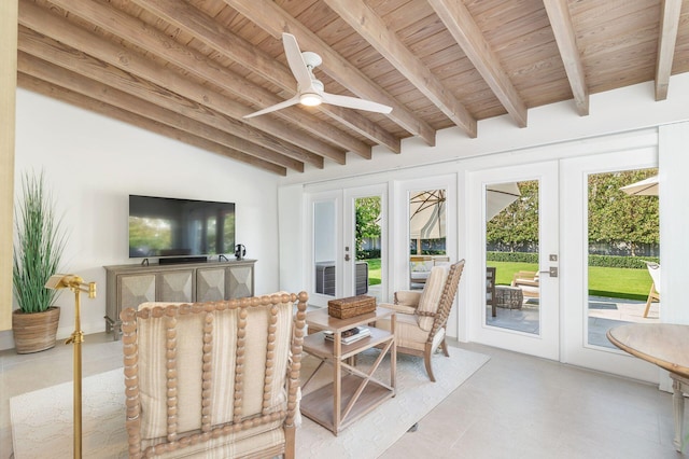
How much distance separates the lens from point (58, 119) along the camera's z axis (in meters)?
4.04

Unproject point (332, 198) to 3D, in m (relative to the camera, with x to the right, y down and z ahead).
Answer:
(-0.21, -0.51, 5.58)

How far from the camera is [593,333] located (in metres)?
3.19

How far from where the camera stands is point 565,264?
333cm

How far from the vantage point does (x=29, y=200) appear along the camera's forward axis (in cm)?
375

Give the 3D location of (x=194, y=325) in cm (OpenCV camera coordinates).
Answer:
(-59, 38, 131)

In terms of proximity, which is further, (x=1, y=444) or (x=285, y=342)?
(x=1, y=444)

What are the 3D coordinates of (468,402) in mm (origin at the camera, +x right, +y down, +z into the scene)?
(953, 1325, 2562)

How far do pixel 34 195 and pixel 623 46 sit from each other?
588 cm

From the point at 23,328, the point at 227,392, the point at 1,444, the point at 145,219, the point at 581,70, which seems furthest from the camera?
the point at 145,219

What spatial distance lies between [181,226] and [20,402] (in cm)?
257

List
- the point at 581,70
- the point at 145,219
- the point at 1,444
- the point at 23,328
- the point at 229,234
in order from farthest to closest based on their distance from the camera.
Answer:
1. the point at 229,234
2. the point at 145,219
3. the point at 23,328
4. the point at 581,70
5. the point at 1,444

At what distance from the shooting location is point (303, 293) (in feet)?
4.92

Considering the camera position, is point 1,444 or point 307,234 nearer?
point 1,444

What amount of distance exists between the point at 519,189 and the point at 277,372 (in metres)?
3.28

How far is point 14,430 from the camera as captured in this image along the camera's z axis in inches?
86.2

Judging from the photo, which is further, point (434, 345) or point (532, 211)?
point (532, 211)

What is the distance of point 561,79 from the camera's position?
2973 mm

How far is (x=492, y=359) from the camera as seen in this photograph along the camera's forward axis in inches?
135

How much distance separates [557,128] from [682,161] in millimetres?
988

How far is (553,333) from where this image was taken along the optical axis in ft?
11.1

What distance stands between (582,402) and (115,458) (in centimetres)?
322

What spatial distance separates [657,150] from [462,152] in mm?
1718
